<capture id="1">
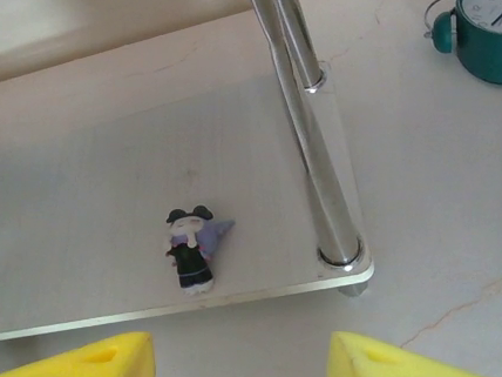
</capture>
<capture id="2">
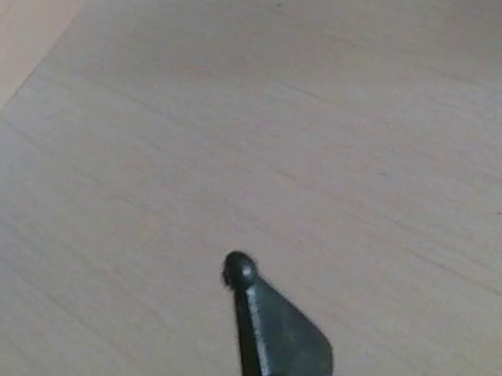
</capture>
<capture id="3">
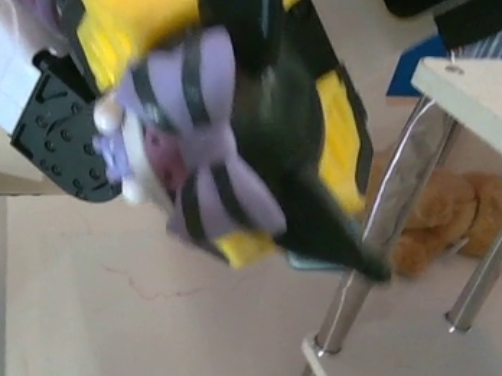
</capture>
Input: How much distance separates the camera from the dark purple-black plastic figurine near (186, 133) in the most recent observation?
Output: 8.3cm from the camera.
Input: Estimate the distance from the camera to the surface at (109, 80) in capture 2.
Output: 19.2cm or so.
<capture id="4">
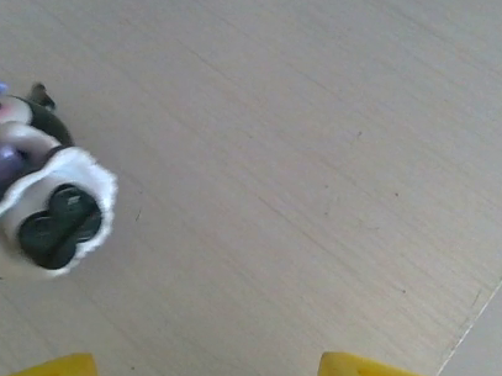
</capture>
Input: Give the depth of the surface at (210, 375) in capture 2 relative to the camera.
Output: Somewhere near 13.7cm.
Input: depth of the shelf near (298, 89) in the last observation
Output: Estimated at 15.3cm.
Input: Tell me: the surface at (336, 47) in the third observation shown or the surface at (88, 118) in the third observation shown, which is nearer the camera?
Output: Going with the surface at (336, 47) in the third observation shown.
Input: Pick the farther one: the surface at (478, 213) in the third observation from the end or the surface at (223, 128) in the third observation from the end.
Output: The surface at (223, 128) in the third observation from the end, it's more distant.
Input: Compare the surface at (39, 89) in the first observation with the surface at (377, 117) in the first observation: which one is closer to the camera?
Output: The surface at (377, 117) in the first observation is closer.
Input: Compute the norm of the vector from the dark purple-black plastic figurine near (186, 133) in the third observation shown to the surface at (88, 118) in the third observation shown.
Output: Straight line: 19.6cm.
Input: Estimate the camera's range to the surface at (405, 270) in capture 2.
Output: About 13.1cm.
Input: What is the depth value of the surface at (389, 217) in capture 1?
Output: Maybe 37.8cm.
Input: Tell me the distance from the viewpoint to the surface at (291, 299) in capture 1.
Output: I'd estimate 36.9cm.
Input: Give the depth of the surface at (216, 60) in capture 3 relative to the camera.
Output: About 8.1cm.
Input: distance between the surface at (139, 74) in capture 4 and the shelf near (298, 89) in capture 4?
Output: My estimate is 5.0cm.
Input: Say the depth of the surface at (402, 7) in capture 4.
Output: It's roughly 17.1cm from the lens.
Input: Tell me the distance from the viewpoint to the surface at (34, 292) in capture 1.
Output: 37.0cm, roughly.
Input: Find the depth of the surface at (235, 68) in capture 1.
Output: Its depth is about 52.7cm.
